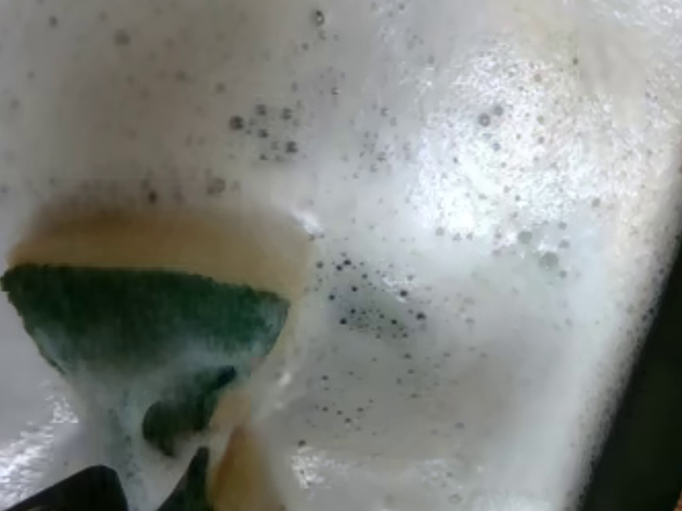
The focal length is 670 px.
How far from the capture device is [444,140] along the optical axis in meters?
0.139

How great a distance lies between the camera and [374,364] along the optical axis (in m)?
0.150

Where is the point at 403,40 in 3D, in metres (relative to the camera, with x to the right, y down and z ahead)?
(0.013, -0.043, 0.135)

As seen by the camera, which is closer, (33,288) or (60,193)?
(33,288)

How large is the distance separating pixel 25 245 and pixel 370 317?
71 mm

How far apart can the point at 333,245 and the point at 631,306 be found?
69 millimetres

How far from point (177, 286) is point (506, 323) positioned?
71mm

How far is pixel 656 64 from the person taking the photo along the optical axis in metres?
0.134

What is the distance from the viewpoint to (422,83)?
0.137 m

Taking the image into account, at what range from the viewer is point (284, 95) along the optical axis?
0.453 ft

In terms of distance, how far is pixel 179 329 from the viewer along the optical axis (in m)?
0.121

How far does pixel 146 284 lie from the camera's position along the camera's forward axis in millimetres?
120

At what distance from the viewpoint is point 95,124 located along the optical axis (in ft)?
0.460

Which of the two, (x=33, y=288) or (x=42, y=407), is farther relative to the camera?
(x=42, y=407)

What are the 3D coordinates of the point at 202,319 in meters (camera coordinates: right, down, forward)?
(-0.023, 0.011, 0.121)

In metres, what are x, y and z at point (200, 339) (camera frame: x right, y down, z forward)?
(-0.024, 0.015, 0.122)

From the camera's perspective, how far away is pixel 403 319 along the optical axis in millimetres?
148

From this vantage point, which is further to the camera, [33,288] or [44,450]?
[44,450]

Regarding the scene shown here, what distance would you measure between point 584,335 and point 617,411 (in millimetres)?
21

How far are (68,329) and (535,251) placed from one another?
0.302 ft
